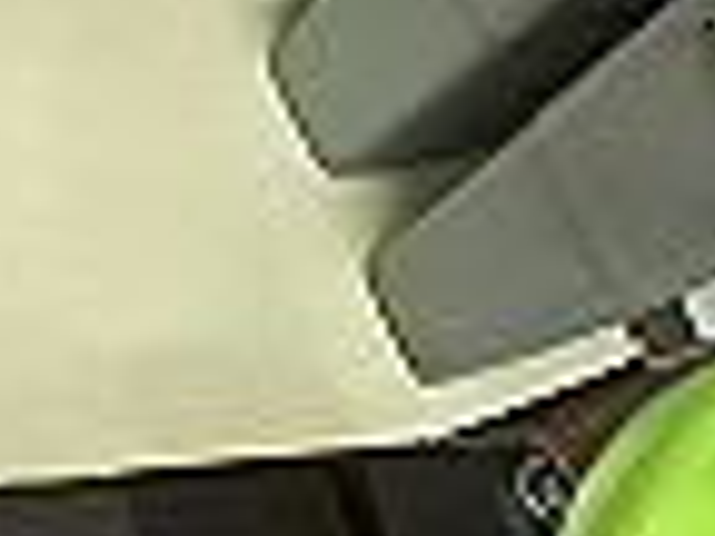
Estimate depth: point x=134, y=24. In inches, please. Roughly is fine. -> 44
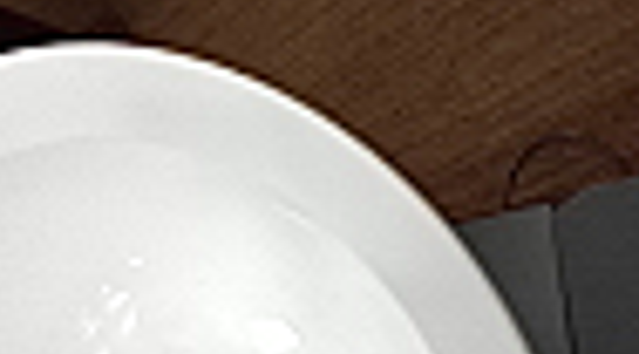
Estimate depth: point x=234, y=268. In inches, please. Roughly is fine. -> 7
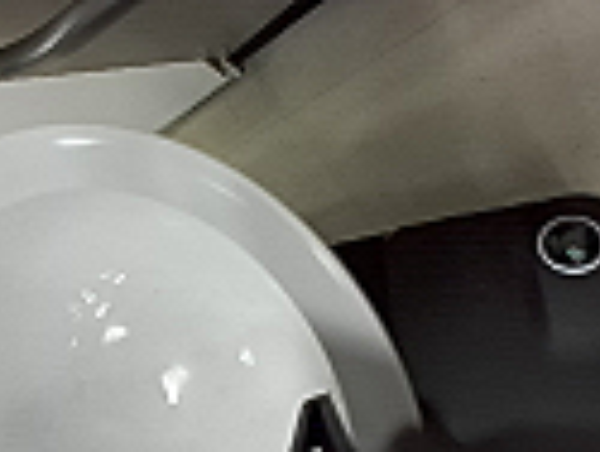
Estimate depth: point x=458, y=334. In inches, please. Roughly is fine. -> 16
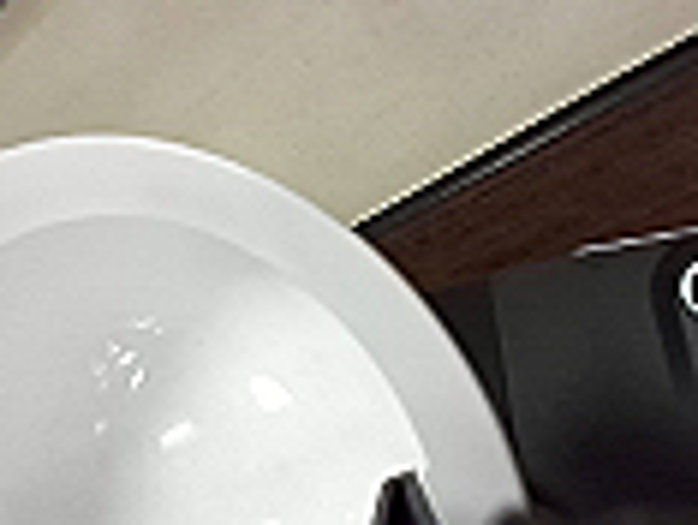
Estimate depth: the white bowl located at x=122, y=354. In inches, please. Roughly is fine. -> 7
